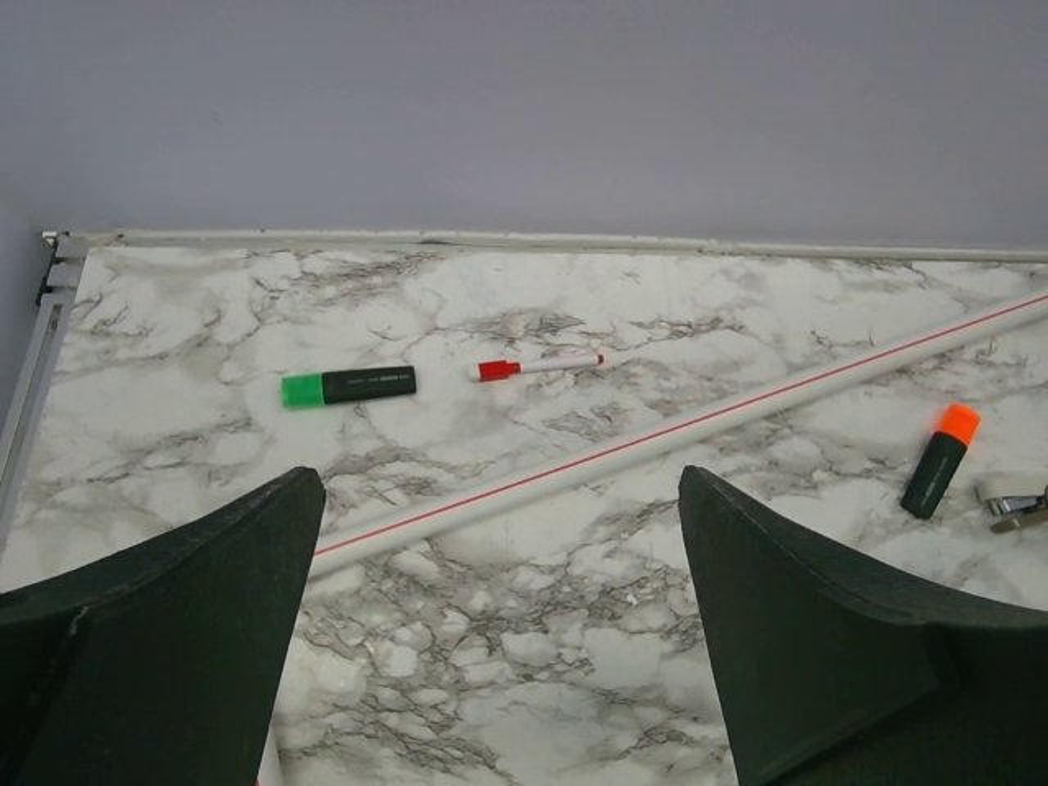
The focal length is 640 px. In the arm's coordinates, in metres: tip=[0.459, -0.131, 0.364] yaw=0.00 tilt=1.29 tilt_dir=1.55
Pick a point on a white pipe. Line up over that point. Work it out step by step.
White pipe: at (428, 519)
Going straight down, the gripper lands at: (483, 620)
Error right in the picture ~ -0.043 m
Error up in the picture ~ 0.072 m
Picture right, in the arm's axes = (cos(yaw), sin(yaw)) = (cos(0.00), sin(0.00)) = (1.000, 0.000)
Picture up, in the arm's axes = (-sin(yaw), cos(yaw)) = (0.000, 1.000)
Move = error right * picture right + error up * picture up = -0.043 * (1.000, 0.000) + 0.072 * (0.000, 1.000) = (-0.043, 0.072) m
Target = tip + move = (0.459, -0.131) + (-0.043, 0.072) = (0.416, -0.059) m
Length of the move = sqrt((-0.043)**2 + 0.072**2) = 0.084 m
Lined up before the move (within 0.02 m)? 0.084 >= 0.02, so no
